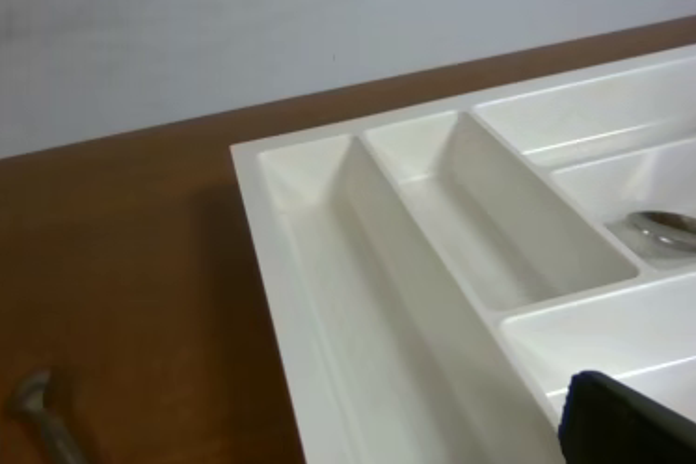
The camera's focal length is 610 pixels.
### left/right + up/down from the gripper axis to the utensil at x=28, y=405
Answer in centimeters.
13.2 to the left, 16.6 down

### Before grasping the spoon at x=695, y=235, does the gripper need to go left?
nope

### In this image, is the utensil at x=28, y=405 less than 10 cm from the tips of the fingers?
nope

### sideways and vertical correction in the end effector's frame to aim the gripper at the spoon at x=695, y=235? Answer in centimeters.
24.4 to the right, 10.5 down

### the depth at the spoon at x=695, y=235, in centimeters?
35.3

